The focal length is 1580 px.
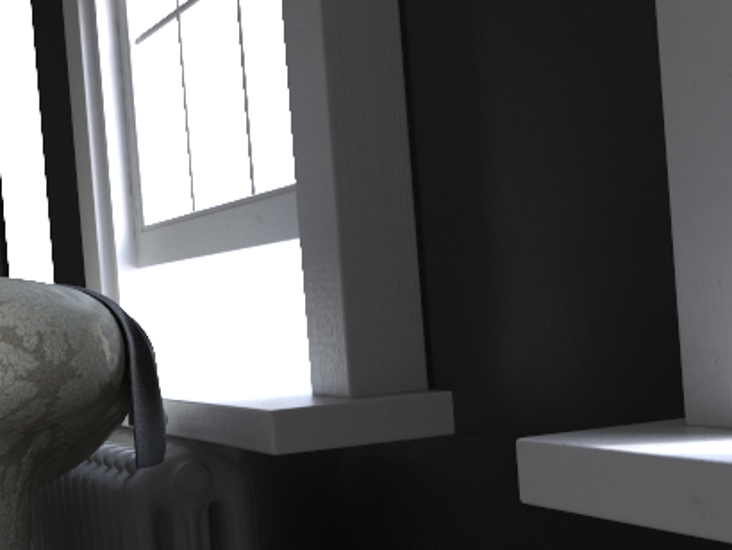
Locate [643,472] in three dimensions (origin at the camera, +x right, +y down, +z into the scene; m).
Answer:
(0.24, 0.17, 1.38)

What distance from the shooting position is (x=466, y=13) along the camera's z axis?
2311 millimetres

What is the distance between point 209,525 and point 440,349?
810 mm

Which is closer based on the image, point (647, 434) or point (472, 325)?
point (647, 434)

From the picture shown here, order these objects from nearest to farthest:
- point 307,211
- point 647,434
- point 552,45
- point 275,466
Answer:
point 647,434
point 552,45
point 307,211
point 275,466

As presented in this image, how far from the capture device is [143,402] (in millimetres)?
2362

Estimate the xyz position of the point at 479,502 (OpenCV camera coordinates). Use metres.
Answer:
(0.17, 0.34, 2.38)

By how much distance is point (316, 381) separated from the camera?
2595mm

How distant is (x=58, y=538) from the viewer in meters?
3.48

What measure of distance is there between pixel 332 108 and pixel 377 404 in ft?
1.53

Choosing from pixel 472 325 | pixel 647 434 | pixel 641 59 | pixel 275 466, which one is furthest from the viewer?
pixel 275 466

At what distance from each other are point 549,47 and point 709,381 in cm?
68

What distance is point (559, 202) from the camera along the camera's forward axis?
82.3 inches

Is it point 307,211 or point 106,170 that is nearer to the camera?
point 307,211

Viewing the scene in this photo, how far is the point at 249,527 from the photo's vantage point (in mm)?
2912

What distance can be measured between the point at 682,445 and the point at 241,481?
5.25ft

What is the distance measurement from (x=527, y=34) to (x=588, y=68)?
0.17 metres

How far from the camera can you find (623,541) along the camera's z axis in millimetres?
1992

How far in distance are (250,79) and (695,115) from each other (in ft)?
5.60

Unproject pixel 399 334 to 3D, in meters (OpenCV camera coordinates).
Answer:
(0.05, 0.09, 2.50)

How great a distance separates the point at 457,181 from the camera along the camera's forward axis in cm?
237

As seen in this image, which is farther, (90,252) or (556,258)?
(90,252)

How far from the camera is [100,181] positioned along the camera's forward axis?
13.2ft
